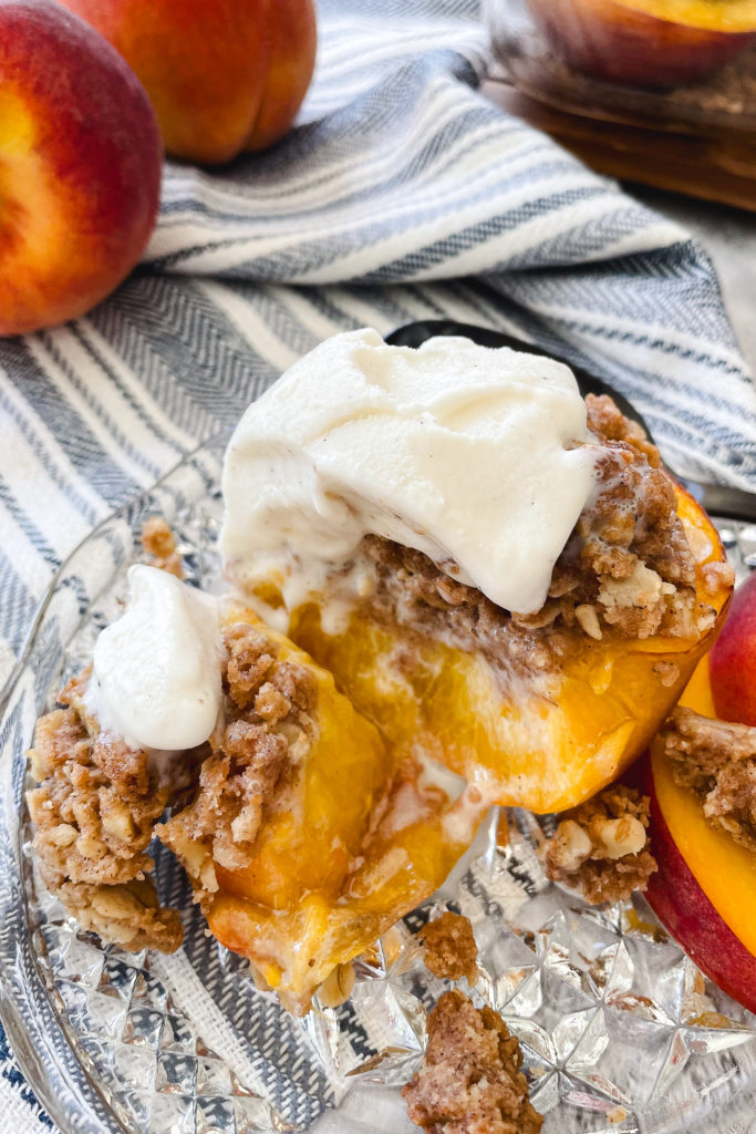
est. length of the cream swirl peak at x=412, y=465: 6.3cm.
